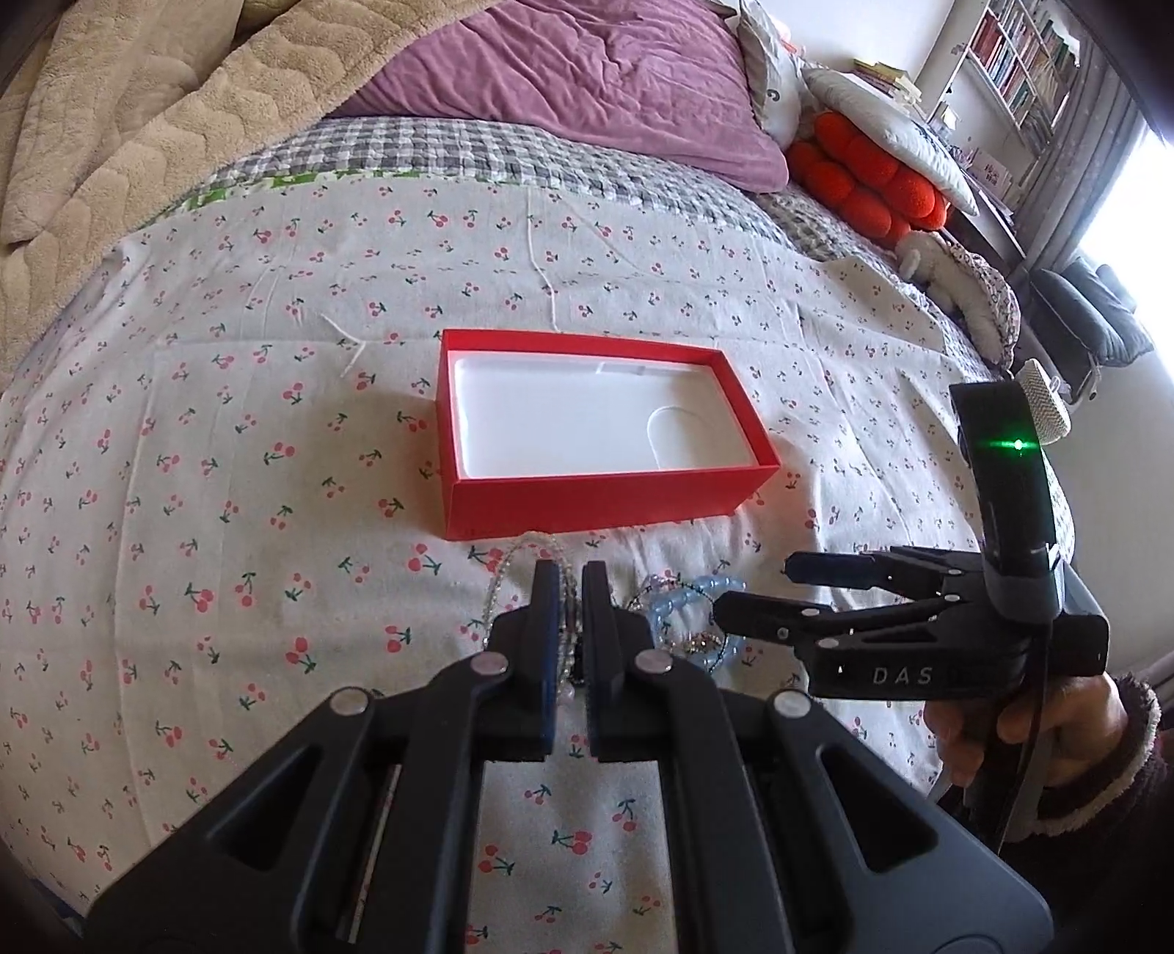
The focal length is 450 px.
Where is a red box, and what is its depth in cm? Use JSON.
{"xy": [483, 508], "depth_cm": 19.6}
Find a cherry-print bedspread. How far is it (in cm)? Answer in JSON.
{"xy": [221, 544], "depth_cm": 17.4}
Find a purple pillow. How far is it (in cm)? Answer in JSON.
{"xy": [650, 78], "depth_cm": 51.2}
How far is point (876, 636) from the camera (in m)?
0.11
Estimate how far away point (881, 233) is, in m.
0.71
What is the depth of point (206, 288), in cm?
24.8
